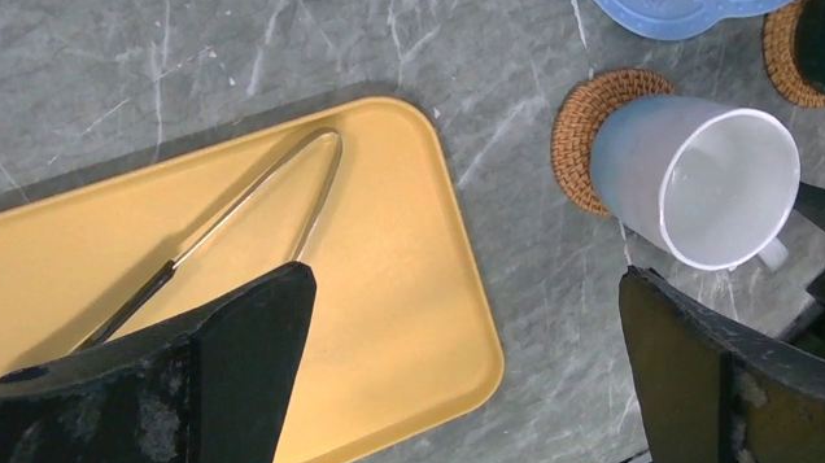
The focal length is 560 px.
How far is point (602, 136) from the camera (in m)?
0.346
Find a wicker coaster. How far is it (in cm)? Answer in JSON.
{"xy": [603, 94], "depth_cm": 35.4}
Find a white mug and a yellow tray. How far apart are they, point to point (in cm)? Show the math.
White mug: pixel (695, 162), depth ≈ 35.5 cm
Yellow tray: pixel (42, 266), depth ≈ 28.9 cm
Difference across the image ≈ 37.0 cm
Depth difference = 35.5 - 28.9 = 6.6 cm
Distance = √(difference across the image² + depth difference²) = √(37.0² + 6.6²) = 37.6 cm
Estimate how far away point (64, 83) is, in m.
0.271
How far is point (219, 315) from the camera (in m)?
0.101
